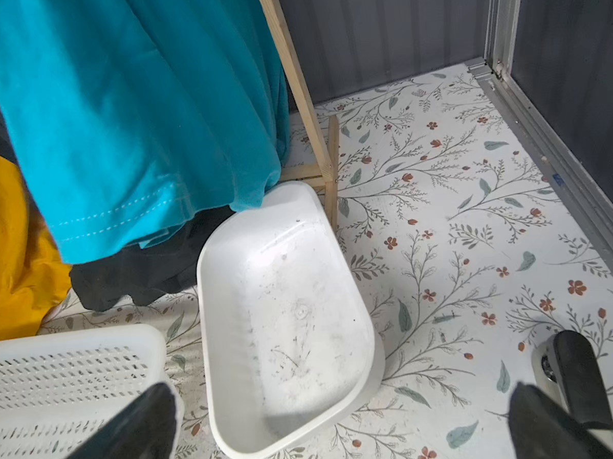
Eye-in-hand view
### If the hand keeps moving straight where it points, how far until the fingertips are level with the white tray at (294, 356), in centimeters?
Around 19.9 centimeters

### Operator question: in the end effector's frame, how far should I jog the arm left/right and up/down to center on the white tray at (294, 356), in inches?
Left 2.3 inches, then down 8.1 inches

